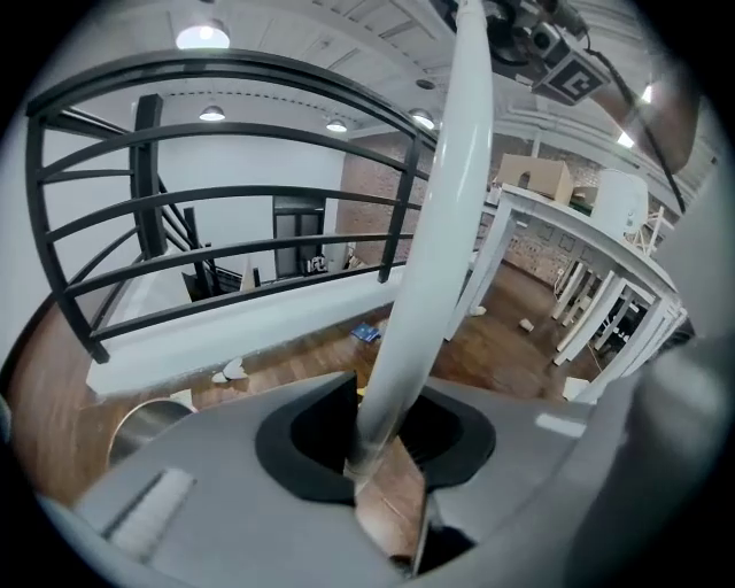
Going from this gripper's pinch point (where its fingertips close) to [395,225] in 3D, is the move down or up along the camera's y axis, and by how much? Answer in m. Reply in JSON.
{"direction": "up", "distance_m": 0.403}

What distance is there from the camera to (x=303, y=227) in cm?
549.3

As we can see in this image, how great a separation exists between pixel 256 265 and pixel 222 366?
533.6 centimetres

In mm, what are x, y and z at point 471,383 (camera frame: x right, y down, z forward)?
(461, 396, 632)

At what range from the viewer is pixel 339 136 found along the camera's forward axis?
13.713 ft

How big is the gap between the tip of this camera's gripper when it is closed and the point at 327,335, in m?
0.684

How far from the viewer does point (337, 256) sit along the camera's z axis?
6022 millimetres

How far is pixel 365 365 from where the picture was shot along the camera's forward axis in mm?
653

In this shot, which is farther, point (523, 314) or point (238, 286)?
point (238, 286)

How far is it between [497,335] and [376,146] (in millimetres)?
5300

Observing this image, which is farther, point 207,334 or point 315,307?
point 315,307

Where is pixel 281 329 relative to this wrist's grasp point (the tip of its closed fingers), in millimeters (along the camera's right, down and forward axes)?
(-352, 99, 556)

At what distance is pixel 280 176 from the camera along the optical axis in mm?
3917

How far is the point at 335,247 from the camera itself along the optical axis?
234.16 inches

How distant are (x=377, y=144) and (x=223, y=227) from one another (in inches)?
185.12

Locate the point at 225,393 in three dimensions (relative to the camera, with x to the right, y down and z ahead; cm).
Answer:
(-46.4, 33.7, 43.3)

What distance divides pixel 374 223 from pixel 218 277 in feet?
14.727

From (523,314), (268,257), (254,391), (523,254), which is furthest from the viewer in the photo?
(268,257)

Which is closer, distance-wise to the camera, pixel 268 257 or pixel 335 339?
pixel 335 339

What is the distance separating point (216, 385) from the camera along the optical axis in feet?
1.454

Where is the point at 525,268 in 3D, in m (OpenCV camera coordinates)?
(2.690, -0.407, 2.280)

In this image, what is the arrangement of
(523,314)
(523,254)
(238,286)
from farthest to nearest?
1. (238,286)
2. (523,254)
3. (523,314)

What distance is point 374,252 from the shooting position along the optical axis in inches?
199.11

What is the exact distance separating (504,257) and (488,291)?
5.759ft

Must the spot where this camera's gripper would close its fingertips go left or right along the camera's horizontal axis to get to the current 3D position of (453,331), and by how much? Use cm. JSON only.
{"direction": "right", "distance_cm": 44.1}

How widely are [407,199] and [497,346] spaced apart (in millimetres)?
969

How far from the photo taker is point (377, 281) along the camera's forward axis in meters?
1.024
